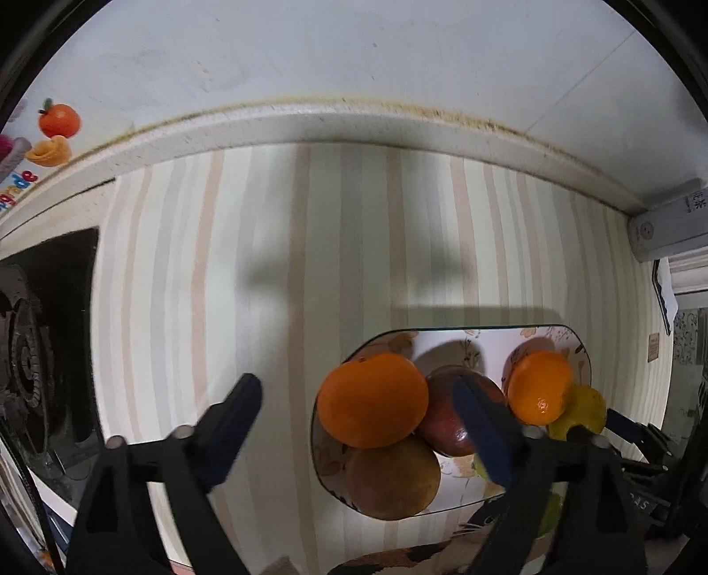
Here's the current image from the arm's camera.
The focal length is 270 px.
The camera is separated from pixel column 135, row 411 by 17.5cm.
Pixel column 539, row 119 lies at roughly 16.2cm from the camera.
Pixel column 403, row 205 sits 21.5cm from the camera.
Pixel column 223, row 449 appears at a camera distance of 7.2cm.
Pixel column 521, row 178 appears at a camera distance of 23.3cm.
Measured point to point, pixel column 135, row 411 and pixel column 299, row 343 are 18.0cm apart.
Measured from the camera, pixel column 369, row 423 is 12.8cm away.
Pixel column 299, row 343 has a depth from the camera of 19.8cm.
